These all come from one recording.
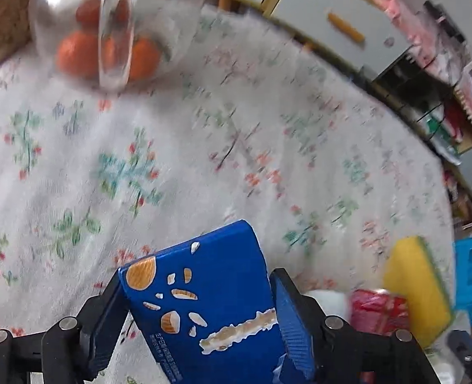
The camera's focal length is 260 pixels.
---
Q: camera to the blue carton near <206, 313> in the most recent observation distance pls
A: Approx. 9.6 centimetres.
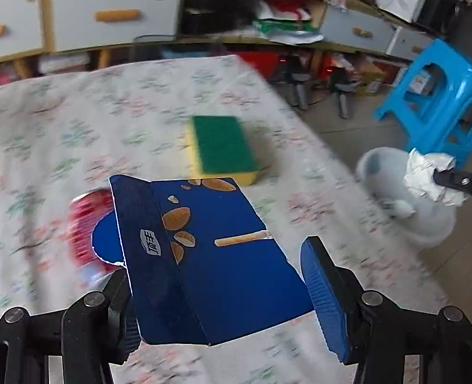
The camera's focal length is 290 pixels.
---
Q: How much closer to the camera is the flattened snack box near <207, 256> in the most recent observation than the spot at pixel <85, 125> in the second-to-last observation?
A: 5.4 centimetres.
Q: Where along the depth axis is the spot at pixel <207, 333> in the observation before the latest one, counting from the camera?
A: Approx. 9.6 centimetres.
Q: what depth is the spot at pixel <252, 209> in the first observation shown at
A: Approx. 18.6 centimetres.
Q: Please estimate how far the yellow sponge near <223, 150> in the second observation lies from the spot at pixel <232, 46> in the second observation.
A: Approx. 83.4 centimetres.
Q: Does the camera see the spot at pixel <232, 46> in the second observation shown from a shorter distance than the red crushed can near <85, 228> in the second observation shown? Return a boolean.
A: False
